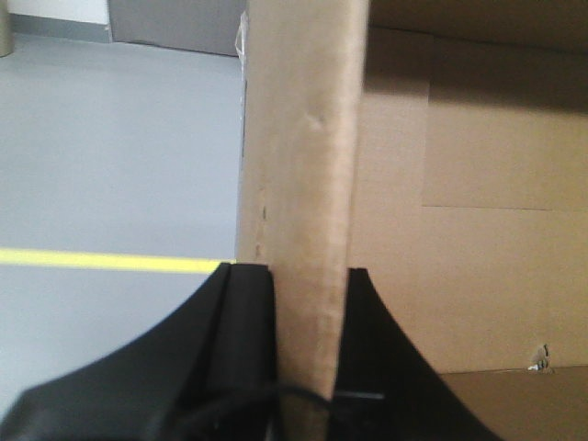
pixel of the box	[477, 230]
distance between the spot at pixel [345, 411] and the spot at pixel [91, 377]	3.7 cm
